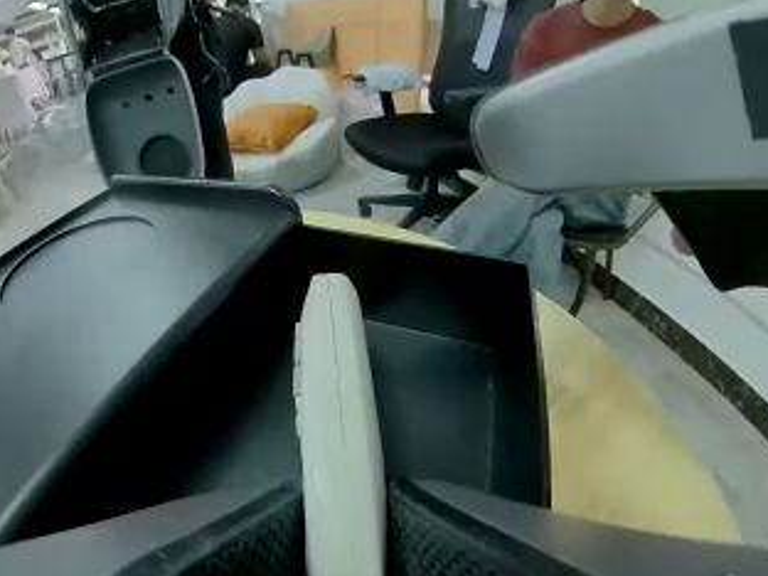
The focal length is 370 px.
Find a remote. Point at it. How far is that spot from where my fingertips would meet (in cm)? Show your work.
Where the fingertips would meet: at (368, 475), depth: about 11.0 cm
Remote: at (340, 402), depth: about 9.6 cm
Forward = object depth - fingertip depth = 9.6 - 11.0 = -1.4 cm
Right of the fingertips: about -0.9 cm
Down from the fingertips: about -2.7 cm
Total distance = sqrt(forward^2 + right^2 + down^2) = sqrt((-1.4)^2 + (-0.9)^2 + (-2.7)^2) = 3.2 cm
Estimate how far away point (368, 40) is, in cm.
214.2
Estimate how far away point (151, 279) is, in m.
0.15
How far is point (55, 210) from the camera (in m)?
2.13
